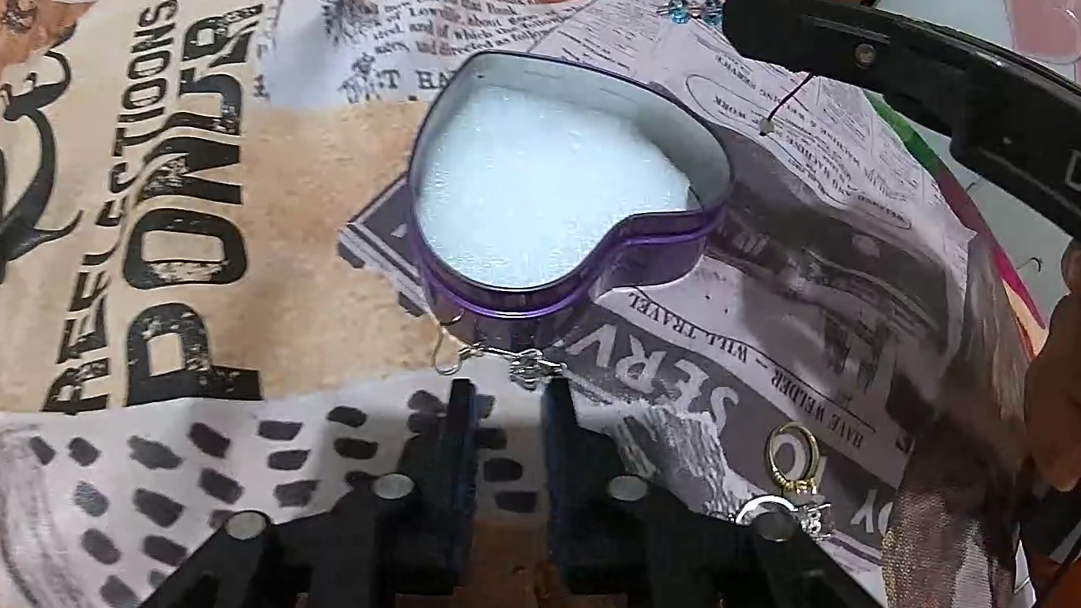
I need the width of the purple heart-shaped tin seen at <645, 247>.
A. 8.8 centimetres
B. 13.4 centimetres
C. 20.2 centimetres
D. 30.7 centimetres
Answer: A
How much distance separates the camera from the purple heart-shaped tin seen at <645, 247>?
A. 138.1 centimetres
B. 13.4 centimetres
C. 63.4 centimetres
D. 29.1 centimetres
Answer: B
